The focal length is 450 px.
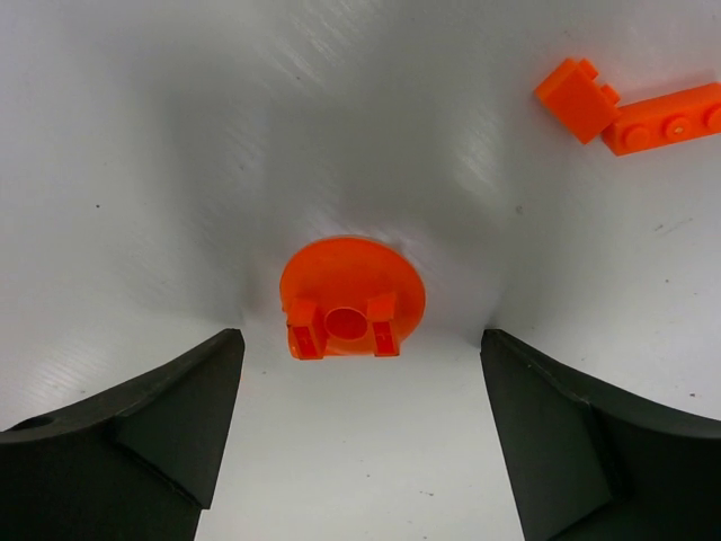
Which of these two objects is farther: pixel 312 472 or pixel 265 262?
pixel 312 472

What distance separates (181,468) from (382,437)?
0.344ft

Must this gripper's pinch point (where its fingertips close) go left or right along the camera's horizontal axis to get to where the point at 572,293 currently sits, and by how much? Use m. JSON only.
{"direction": "right", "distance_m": 0.065}

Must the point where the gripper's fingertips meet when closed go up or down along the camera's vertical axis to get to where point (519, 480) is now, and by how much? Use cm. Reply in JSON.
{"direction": "down", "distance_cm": 3.2}

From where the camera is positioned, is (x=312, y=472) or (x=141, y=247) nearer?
(x=141, y=247)

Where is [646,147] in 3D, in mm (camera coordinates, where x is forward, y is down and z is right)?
(99, -29, 63)

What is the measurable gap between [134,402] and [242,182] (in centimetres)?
6.4

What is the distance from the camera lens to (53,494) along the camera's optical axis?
60mm

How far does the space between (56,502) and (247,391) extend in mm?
121

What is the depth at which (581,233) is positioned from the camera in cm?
12.2

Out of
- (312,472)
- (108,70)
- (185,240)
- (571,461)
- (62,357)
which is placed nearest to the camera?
(571,461)

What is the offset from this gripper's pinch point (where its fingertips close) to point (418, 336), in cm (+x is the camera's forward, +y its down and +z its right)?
(0.4, -0.1, 2.0)

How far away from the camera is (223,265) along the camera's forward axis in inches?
5.57

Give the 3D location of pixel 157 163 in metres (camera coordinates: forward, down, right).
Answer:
(0.122, -0.031, -0.059)

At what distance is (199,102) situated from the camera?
11.1 centimetres

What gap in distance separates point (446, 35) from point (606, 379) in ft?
0.41

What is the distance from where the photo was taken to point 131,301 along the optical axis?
15.5 centimetres

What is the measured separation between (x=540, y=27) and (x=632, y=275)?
0.247 feet

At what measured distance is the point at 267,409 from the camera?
0.19 meters

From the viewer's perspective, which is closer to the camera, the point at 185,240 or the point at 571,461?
the point at 571,461

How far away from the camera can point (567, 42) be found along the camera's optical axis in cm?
9.5

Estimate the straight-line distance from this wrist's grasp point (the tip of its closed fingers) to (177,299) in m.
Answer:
0.07

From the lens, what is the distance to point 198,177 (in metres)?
0.12

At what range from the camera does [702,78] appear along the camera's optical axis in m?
0.10

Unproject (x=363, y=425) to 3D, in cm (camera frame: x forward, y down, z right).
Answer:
(18.6, 6.3, -0.2)

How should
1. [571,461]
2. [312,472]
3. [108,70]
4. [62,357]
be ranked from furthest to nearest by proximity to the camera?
[312,472] → [62,357] → [108,70] → [571,461]

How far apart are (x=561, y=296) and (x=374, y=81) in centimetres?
8.4
